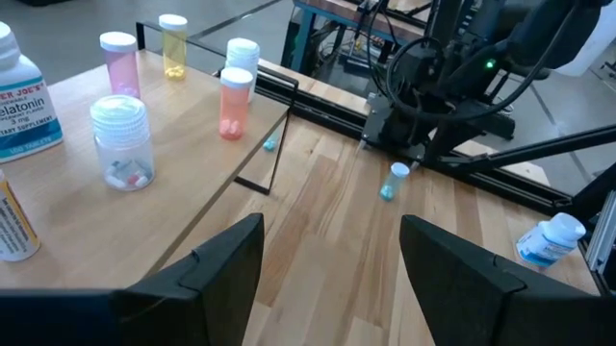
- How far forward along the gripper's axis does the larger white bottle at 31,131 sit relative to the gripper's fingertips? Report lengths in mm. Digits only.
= 117
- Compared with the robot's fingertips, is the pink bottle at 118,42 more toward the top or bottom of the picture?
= Top.
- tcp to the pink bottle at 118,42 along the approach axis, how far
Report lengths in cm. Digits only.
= 18.1
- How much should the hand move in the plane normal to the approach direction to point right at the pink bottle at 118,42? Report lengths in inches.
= left by 6.7; up by 2.8
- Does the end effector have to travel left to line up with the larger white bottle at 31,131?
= Yes.
